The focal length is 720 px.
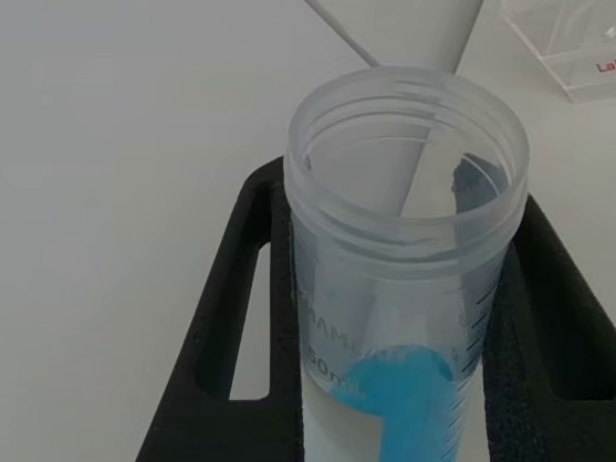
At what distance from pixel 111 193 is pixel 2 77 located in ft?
0.218

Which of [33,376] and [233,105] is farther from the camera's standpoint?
[233,105]

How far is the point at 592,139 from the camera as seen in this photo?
0.351 metres

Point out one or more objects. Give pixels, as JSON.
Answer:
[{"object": "clear test tube", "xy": [392, 333]}]

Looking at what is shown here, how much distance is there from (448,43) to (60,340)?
30.8cm

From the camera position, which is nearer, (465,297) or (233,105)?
(465,297)

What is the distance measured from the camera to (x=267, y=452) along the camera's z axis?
2.89 inches

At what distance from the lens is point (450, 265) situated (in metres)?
0.095

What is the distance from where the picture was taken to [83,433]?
1.026 ft

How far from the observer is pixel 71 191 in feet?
1.022

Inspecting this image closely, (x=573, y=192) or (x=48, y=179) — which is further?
(x=573, y=192)

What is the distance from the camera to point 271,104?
0.380m

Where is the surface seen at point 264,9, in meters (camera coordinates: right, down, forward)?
(-0.023, -0.119, 0.378)

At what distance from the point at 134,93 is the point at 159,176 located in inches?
1.59

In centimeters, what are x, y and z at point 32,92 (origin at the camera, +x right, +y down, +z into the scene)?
(-11.7, -5.9, 30.2)

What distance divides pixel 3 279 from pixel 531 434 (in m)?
0.262

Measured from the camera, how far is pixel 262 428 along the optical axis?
0.250 ft

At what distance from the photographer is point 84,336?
0.314m
